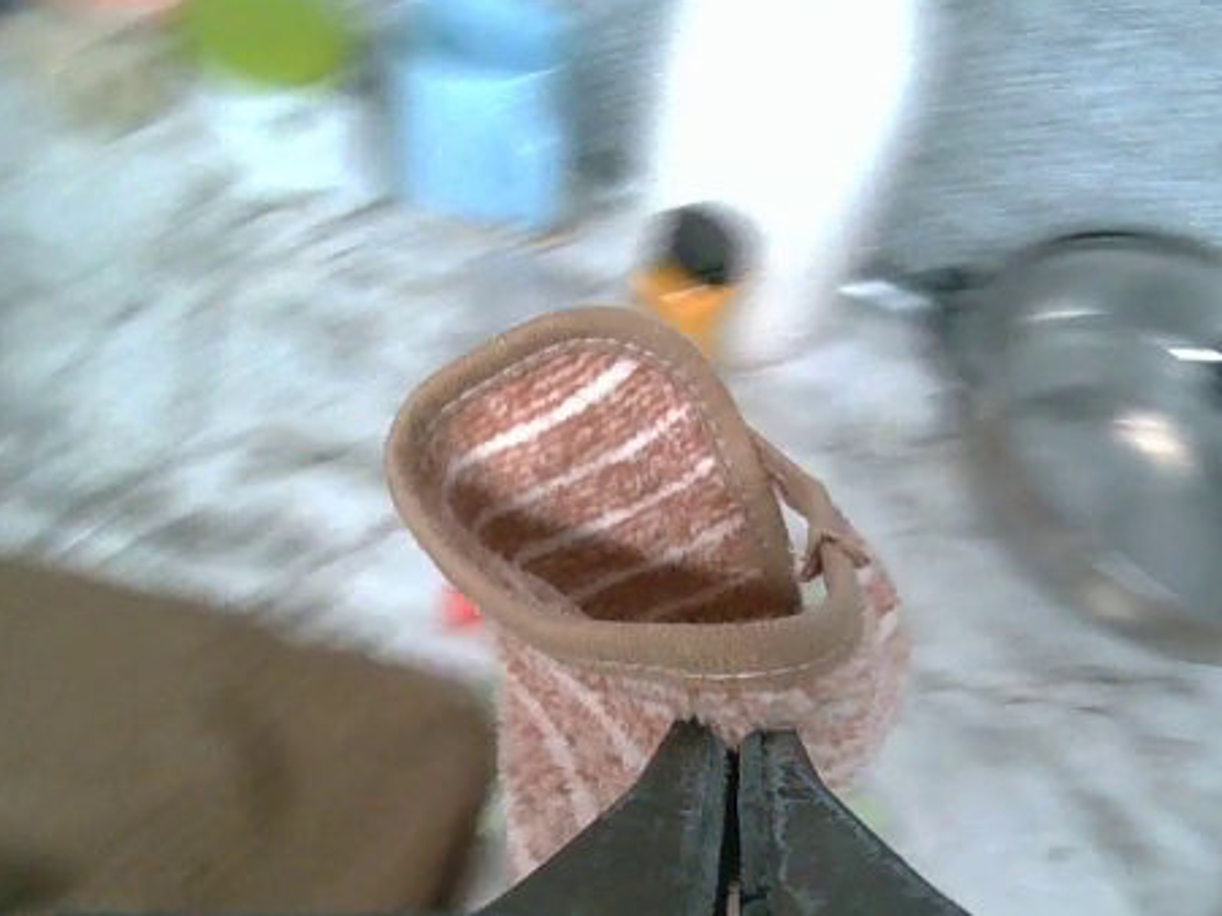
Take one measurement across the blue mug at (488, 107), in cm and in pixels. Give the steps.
Real size ≈ 9.2 cm
Opposite edges: (387, 110), (563, 105)
Apparent size = √((563 − 387)² + (110 − 105)²) = 176 px
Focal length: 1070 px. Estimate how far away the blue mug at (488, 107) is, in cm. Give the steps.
Depth = focal length × real size / apparent size = 1070 × 9.2 / 176 = 55.9 cm
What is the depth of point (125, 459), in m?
0.482
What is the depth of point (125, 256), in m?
0.538
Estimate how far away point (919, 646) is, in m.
0.533
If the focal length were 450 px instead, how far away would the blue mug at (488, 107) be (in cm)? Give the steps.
Depth = focal length × real size / apparent size = 450 × 9.2 / 176 = 23.5 cm
